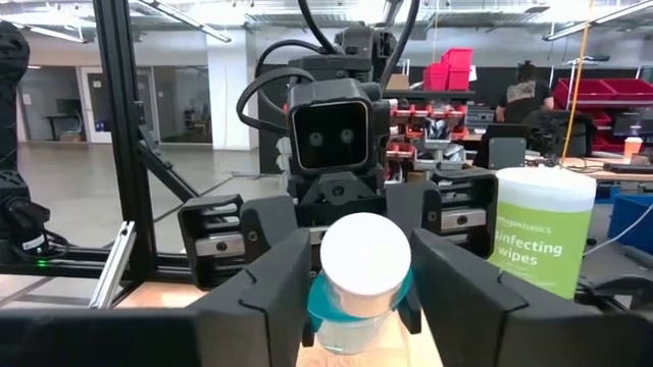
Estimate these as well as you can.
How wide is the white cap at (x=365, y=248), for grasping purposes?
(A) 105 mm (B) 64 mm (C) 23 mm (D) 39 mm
C
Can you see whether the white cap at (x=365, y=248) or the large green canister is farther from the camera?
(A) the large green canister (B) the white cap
A
